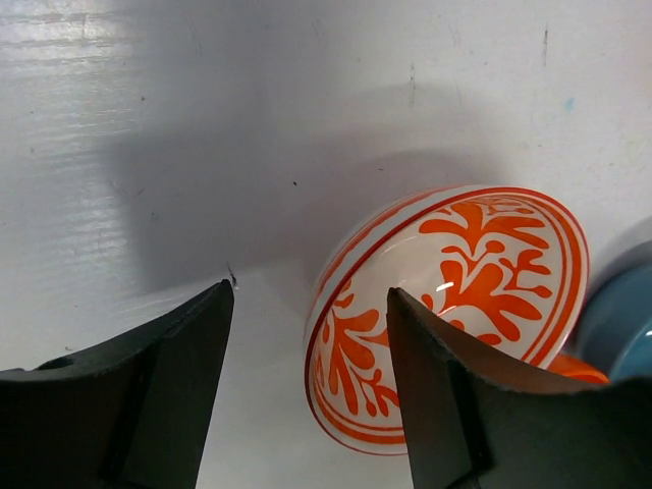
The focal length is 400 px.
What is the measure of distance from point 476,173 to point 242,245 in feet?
0.36

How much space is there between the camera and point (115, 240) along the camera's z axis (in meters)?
0.14

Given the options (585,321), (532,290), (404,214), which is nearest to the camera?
(404,214)

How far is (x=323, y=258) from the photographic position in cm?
17.8

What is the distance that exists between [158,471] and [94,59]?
0.12 metres

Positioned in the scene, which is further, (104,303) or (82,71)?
(104,303)

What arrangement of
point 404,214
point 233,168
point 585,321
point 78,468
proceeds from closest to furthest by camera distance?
point 78,468 < point 404,214 < point 233,168 < point 585,321

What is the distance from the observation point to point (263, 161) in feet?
0.49

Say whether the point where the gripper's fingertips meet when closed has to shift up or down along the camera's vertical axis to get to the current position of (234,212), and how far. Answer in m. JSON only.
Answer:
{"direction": "up", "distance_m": 0.031}

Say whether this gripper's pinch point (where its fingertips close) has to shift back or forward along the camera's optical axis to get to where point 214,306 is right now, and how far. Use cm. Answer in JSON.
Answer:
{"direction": "back", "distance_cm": 2.3}

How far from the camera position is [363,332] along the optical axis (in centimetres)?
18.1

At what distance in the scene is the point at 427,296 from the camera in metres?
0.19

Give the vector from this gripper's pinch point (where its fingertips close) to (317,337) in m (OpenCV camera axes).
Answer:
(0.004, 0.009, -0.030)

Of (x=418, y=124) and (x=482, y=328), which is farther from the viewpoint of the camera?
(x=482, y=328)

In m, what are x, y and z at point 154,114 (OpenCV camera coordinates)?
(-0.056, -0.044, 0.131)

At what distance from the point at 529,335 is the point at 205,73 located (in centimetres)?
16.5

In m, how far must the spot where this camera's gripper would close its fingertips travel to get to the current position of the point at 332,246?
0.03

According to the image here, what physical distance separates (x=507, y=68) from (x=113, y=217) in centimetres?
16.7

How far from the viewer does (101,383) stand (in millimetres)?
65

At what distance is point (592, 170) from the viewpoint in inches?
8.23

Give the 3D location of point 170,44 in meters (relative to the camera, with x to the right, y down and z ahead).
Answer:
(-0.048, -0.064, 0.124)

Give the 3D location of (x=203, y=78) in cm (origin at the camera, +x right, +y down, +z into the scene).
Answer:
(-4.0, -5.6, 13.1)

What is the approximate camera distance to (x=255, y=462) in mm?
224

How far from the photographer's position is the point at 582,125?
193 mm

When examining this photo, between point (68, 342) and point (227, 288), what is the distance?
0.07 meters

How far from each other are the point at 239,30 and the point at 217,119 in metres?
0.03

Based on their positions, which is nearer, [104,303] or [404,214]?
[404,214]
